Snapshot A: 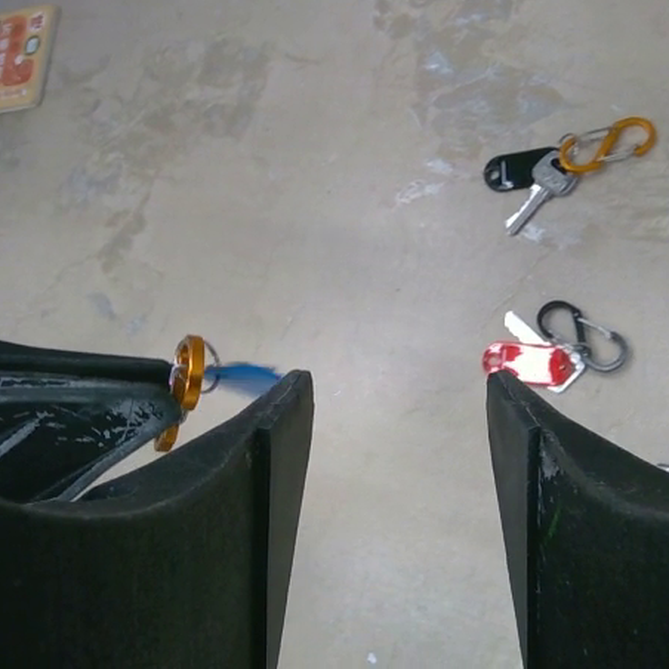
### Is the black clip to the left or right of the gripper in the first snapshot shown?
right

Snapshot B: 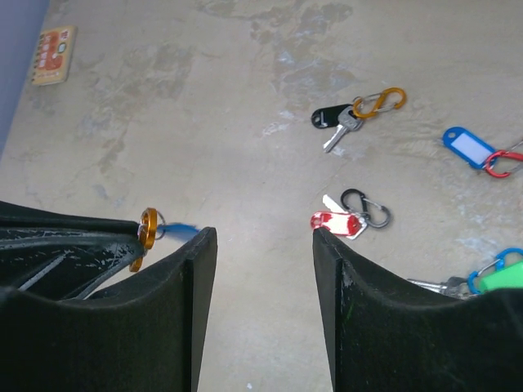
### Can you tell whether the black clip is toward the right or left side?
right

